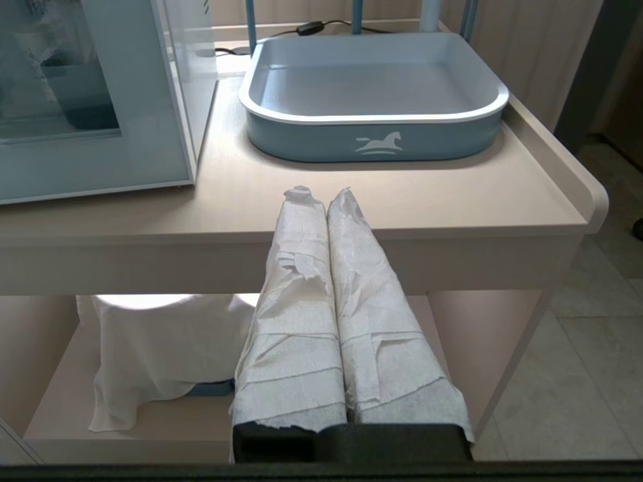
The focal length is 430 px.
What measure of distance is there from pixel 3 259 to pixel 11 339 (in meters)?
0.384

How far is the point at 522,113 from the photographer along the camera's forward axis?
1.896ft

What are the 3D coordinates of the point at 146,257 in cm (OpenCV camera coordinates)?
(-19.2, 1.8, 46.1)

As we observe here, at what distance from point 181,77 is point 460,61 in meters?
0.481

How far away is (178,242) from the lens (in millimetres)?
448

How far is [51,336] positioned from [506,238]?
867 mm

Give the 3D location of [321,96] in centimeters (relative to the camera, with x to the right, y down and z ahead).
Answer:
(-0.3, -23.6, 71.1)

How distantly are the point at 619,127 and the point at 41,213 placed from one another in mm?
2592

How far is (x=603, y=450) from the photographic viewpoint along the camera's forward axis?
1.196 m

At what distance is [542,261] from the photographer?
503 millimetres

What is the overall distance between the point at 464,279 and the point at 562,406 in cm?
101.5

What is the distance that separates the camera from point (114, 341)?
0.725 metres

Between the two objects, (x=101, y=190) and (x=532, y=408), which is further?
(x=532, y=408)

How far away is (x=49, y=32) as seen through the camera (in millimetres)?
374

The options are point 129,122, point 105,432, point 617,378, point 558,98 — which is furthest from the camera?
point 617,378

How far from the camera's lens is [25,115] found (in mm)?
415

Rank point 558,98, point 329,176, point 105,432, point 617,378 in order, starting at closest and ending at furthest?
1. point 329,176
2. point 105,432
3. point 558,98
4. point 617,378

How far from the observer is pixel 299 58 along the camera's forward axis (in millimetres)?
783

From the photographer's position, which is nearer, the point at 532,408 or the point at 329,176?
the point at 329,176

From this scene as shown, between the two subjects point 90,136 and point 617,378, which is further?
point 617,378

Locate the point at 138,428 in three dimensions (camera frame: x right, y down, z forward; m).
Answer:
(-0.343, 0.350, 0.784)

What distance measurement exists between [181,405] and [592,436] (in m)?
1.098

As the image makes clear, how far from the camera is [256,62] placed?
2.183ft
